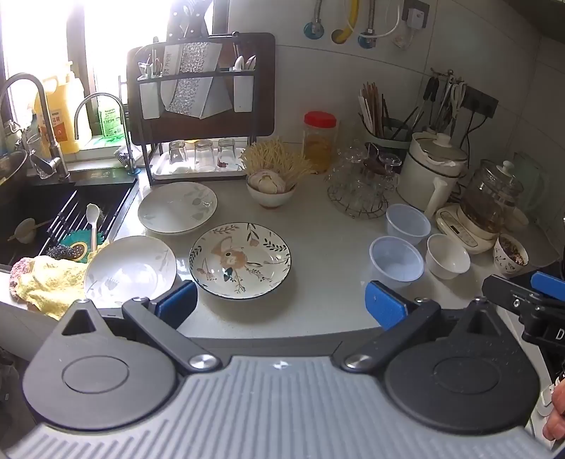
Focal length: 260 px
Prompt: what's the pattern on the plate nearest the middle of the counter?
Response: It has an animal in the center with leafy sprigs around it and a dark rim.

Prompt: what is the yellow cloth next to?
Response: The yellow cloth is next to the sink, at the left end of the counter.

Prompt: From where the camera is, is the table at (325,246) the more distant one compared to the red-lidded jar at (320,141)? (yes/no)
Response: No.

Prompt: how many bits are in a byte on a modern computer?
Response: 8 bits

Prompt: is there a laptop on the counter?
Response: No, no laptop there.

